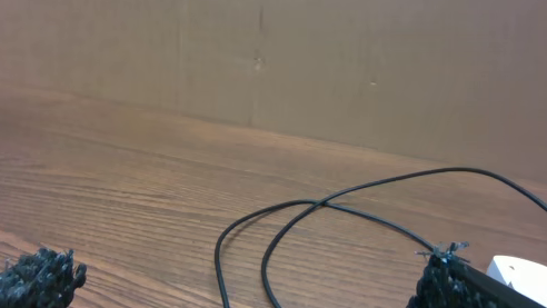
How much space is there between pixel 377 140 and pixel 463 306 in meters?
0.56

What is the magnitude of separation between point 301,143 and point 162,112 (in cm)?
27.1

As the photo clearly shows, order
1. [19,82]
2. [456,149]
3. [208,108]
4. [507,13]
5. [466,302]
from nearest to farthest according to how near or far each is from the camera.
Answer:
[466,302] < [507,13] < [456,149] < [208,108] < [19,82]

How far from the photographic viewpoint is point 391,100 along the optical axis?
0.59m

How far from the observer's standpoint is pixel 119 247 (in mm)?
354

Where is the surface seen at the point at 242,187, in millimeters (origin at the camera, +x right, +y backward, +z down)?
(-41, -478, 44)

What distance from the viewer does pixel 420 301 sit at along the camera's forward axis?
10.2cm

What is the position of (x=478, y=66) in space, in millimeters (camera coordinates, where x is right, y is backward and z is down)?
(301, -542, -130)

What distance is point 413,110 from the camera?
23.18 inches

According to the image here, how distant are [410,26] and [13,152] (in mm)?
604

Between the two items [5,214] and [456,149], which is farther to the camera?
[456,149]

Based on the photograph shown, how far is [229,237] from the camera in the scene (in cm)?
38.8

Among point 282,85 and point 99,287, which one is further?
point 282,85

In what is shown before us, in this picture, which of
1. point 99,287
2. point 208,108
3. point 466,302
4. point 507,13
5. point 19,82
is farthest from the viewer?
point 19,82

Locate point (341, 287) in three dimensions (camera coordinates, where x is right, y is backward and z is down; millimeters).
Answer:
(63, -346, 124)

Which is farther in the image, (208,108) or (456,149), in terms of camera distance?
(208,108)

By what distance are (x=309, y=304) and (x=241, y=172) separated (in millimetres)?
227

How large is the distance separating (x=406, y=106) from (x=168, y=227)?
1.356 ft

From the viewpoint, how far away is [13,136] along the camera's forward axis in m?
0.53

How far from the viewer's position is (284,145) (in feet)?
1.98

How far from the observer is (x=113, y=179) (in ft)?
1.50

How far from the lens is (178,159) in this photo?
52.3cm

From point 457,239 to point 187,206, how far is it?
1.038ft
